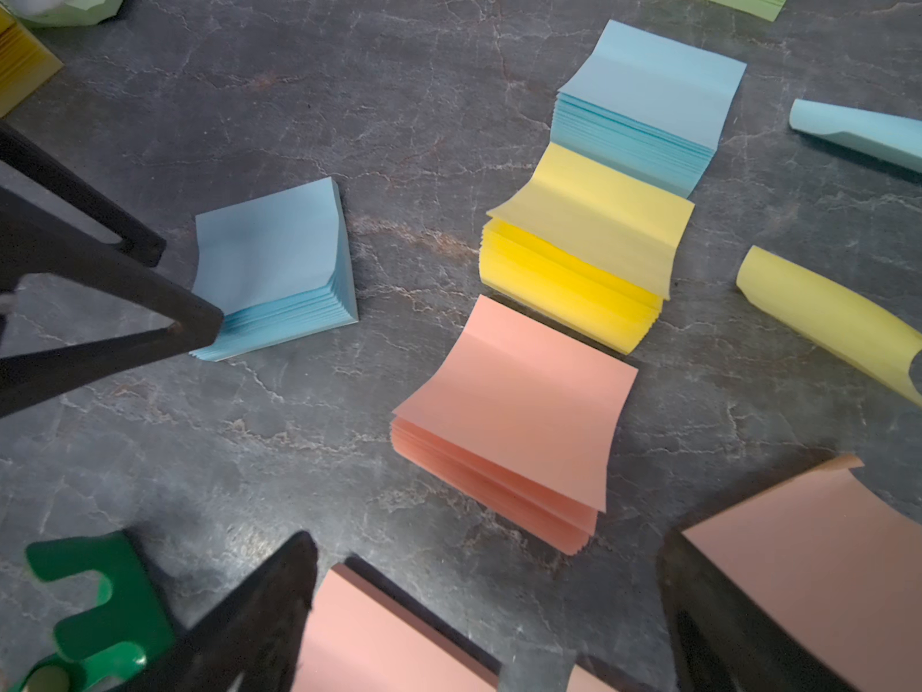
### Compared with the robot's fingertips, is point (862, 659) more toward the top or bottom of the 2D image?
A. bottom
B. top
A

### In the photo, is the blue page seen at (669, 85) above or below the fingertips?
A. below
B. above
B

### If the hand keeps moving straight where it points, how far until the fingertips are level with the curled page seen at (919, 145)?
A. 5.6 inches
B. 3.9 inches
A

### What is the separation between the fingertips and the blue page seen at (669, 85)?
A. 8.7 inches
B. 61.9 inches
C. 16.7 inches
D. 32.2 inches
A

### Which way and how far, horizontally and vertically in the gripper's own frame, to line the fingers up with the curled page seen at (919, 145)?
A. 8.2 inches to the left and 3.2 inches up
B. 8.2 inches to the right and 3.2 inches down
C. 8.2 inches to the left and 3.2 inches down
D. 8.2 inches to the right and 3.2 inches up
D

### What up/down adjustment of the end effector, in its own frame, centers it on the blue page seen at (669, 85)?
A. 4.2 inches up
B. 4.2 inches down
A

